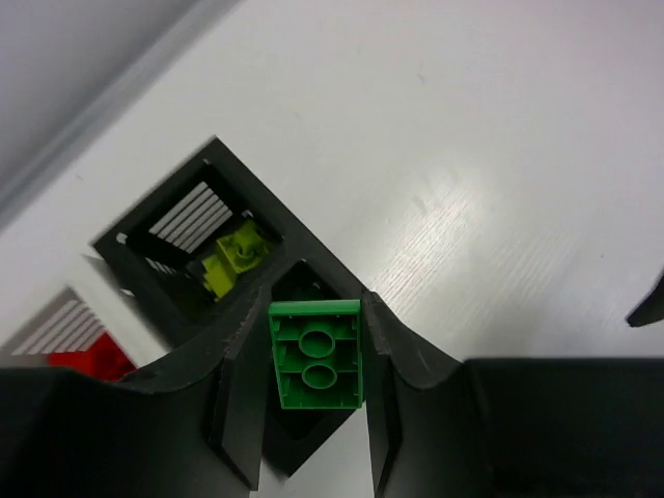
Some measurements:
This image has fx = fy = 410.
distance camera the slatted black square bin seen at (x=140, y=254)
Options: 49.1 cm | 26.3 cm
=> 26.3 cm
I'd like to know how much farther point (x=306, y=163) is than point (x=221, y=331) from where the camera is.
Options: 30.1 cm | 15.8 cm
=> 30.1 cm
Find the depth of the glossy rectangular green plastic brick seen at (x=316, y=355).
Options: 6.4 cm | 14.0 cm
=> 14.0 cm
